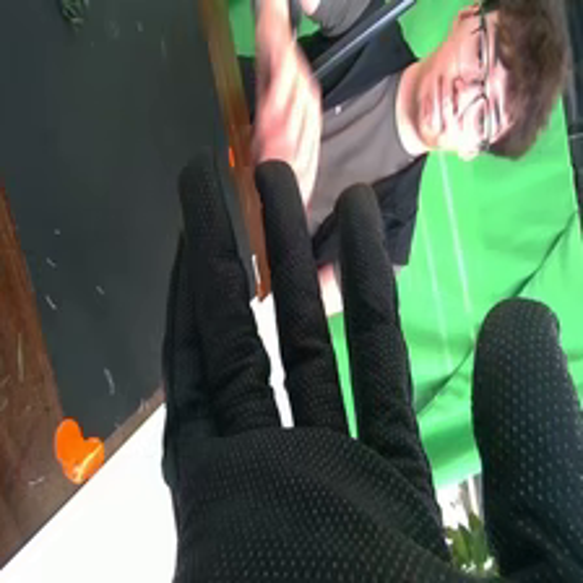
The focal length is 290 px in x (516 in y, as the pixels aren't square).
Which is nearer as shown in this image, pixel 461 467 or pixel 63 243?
pixel 63 243

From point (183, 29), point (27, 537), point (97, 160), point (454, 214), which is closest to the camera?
point (27, 537)

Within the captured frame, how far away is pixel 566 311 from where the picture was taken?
1.24 metres

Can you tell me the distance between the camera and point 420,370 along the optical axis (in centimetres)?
140.0

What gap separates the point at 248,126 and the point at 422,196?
107.2 centimetres

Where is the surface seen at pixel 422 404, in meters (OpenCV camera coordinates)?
(0.613, 0.309, 1.397)

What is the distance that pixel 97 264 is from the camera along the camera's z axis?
0.18 metres

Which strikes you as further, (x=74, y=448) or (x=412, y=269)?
(x=412, y=269)

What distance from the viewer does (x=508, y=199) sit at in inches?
50.14

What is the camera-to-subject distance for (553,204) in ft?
4.04

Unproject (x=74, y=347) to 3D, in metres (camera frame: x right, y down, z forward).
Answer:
(-0.120, 0.018, 0.158)

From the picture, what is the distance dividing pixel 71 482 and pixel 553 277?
64.66 inches

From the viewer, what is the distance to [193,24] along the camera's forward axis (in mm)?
393

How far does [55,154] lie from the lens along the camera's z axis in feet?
0.55

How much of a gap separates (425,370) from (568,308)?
59.0cm

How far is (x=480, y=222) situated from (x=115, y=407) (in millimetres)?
1486

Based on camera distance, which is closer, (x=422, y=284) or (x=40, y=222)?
(x=40, y=222)

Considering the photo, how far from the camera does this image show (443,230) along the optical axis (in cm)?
135.0

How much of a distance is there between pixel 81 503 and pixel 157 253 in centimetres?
11.6

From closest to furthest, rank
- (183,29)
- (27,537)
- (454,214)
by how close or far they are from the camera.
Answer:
(27,537) < (183,29) < (454,214)

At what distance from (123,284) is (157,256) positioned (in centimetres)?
4.0

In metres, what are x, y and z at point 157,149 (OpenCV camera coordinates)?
(-0.124, -0.071, 0.264)

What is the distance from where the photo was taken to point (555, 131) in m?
1.22
